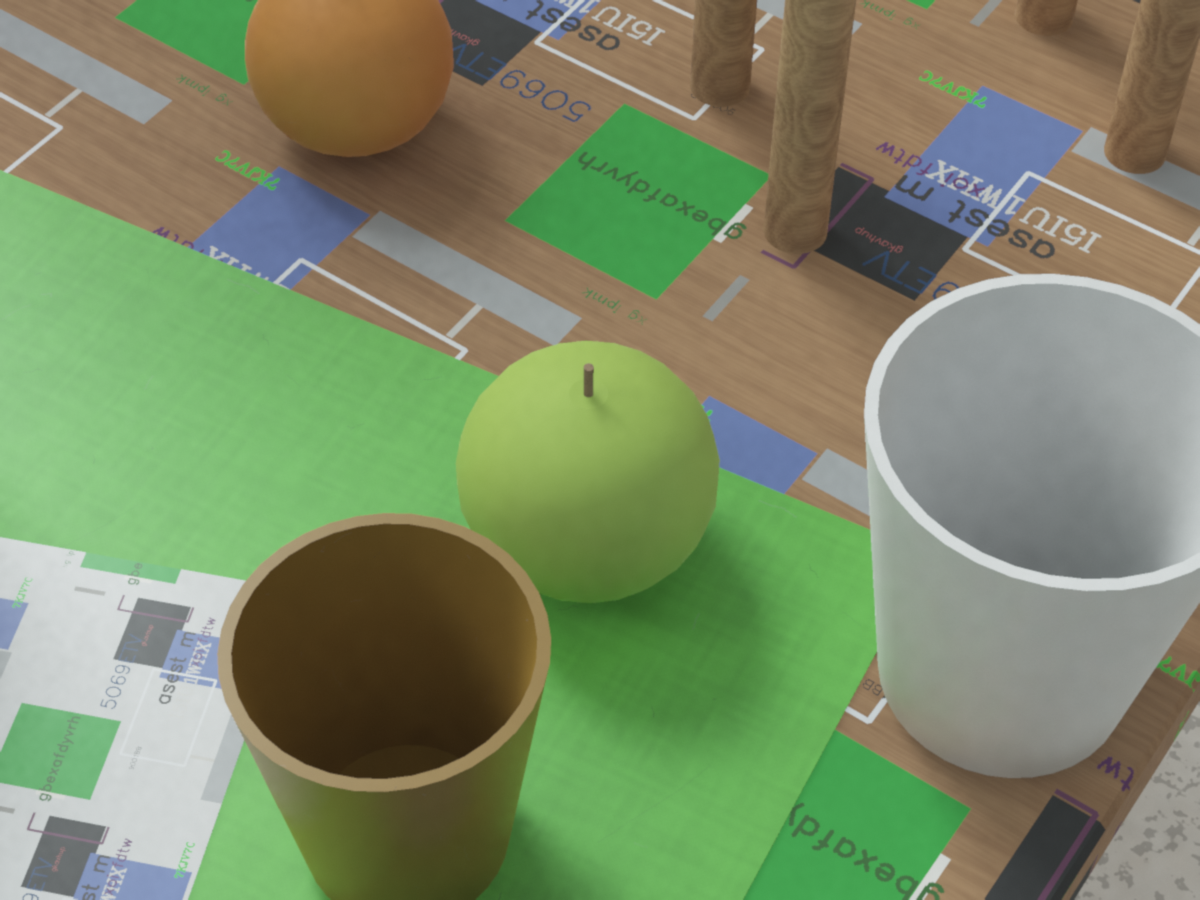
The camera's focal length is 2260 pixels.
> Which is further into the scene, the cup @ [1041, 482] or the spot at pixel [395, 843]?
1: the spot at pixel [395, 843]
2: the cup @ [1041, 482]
2
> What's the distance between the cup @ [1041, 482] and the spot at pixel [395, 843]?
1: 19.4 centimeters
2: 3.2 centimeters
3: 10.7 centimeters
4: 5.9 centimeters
1
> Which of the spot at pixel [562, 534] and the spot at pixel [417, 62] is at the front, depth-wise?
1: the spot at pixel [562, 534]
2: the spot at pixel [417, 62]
1
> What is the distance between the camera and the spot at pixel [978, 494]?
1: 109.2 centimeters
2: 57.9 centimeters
2
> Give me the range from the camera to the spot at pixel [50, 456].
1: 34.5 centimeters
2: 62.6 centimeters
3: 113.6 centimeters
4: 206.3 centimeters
2
